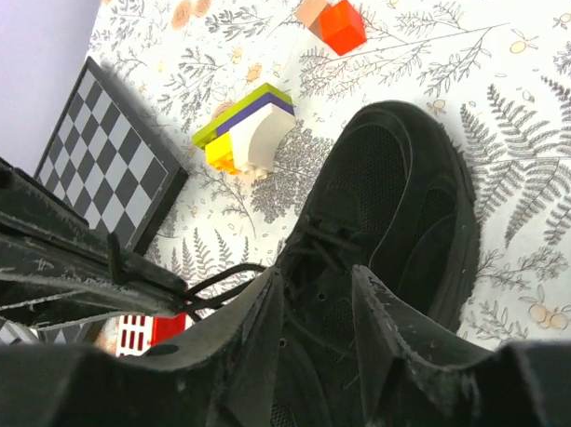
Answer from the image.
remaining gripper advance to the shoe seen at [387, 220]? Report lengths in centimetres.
Projected onto the approach axis, the distance from the fingertips to the shoe seen at [387, 220] comes to 5.3 cm.
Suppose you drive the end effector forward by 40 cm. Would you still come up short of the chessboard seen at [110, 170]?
nope
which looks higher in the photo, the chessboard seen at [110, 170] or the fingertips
The chessboard seen at [110, 170] is higher in the photo.
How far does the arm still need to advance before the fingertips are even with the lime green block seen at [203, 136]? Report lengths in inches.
The fingertips would draw even with the lime green block seen at [203, 136] after a forward move of 8.3 in.
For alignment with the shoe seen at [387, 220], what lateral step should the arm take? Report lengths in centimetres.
The lateral move that lines the hand up with the shoe seen at [387, 220] is 3.6 cm right.
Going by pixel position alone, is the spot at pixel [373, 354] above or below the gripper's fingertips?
In the picture, the spot at pixel [373, 354] is below the gripper's fingertips.
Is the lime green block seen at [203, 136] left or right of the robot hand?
In the photo, the lime green block seen at [203, 136] is found to the left of the gripper.
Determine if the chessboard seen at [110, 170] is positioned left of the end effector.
yep
